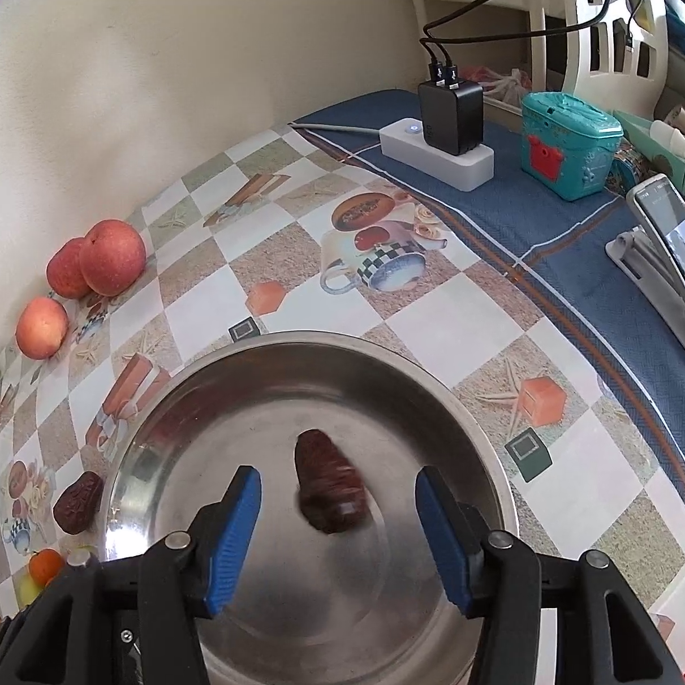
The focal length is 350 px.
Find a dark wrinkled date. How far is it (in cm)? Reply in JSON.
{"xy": [332, 497], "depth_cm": 15.2}
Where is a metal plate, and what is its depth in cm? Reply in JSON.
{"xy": [335, 633], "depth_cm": 15.1}
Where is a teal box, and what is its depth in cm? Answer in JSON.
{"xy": [571, 140], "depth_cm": 17.8}
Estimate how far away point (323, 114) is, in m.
0.38
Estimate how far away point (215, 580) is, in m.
0.07
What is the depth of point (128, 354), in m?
0.26
